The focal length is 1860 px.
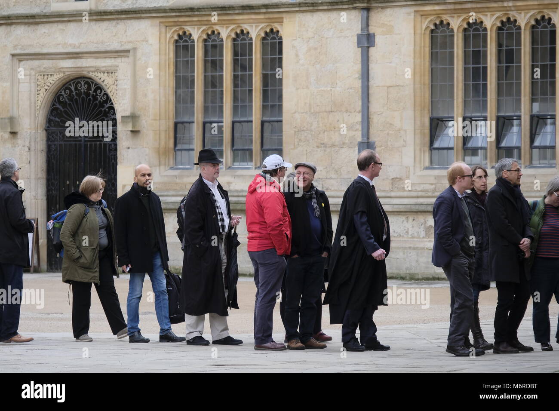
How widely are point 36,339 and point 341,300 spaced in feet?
12.5

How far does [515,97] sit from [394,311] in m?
8.18

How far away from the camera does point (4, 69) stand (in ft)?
120

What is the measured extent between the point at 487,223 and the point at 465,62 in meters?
15.1

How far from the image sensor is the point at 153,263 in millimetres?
18794

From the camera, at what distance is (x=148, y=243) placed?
61.4 ft

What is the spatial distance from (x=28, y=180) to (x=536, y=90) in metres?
10.4

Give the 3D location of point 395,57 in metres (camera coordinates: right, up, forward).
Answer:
(2.01, 2.56, 32.22)

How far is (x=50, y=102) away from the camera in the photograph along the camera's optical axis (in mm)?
36345

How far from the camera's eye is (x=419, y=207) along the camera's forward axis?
1243 inches

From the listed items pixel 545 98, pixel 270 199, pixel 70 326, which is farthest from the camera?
pixel 545 98

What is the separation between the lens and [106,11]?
115 feet

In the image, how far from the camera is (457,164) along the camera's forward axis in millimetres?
16671

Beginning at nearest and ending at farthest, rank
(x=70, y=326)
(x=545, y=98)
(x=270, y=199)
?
(x=270, y=199)
(x=70, y=326)
(x=545, y=98)

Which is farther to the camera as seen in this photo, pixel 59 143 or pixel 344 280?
pixel 59 143

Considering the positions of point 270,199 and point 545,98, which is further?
point 545,98

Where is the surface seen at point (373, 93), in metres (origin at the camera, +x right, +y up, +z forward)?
(1.64, 1.94, 32.34)

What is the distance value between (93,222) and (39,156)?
58.6 feet

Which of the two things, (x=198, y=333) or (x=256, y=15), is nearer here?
(x=198, y=333)

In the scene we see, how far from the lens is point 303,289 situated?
1787 centimetres

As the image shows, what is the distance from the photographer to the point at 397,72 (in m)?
32.2

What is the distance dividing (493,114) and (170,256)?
22.4 feet

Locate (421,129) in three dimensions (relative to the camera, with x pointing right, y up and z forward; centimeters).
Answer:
(246, 132, 3222)
